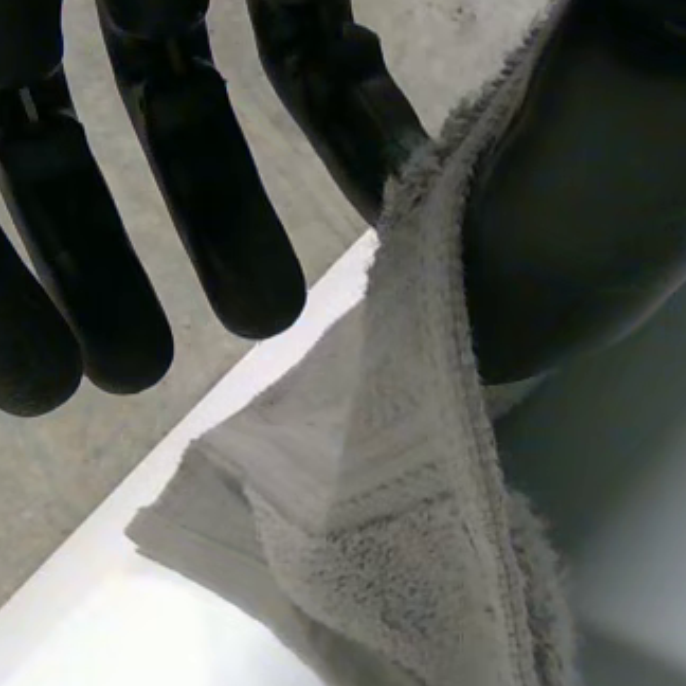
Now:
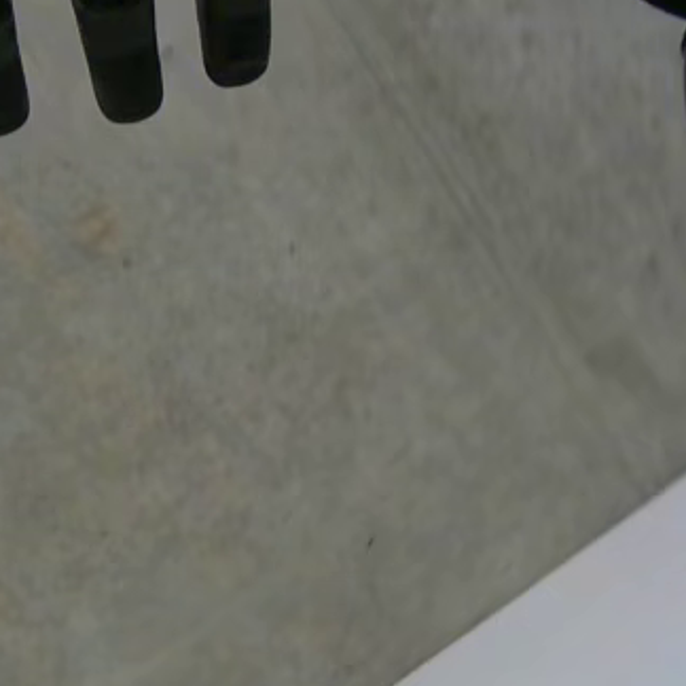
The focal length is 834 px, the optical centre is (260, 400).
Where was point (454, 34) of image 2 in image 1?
out of view
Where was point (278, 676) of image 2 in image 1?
[27, 473]
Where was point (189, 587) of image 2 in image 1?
out of view
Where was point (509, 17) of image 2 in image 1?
out of view
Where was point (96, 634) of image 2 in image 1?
out of view
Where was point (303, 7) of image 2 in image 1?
out of view
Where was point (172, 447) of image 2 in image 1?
out of view
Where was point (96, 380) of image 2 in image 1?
out of view
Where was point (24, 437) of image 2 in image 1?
out of view
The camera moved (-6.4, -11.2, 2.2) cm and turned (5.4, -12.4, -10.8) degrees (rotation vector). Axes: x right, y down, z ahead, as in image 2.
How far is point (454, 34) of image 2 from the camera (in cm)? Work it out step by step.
In image 1: out of view, so can't triangulate
Depth: about 63.4 cm
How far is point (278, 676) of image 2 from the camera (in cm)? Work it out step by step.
In image 1: (27, 473)
Lens distortion: small
Without the rotation = (27, 473) rotated by (-5.4, 12.4, 10.8) degrees = (194, 521)
Disparity in y = 521 - 676 = -155 px
Pixels from centre = 521 - 400 = 121 px
Depth = (focal length * move down - pixels from centre * move ahead) / disparity = (834 * (-11.2) - 121 * 2.2) / (-155) = (-9340.8 - 266.2) / (-155) = -9607 / (-155) = 62.0 cm
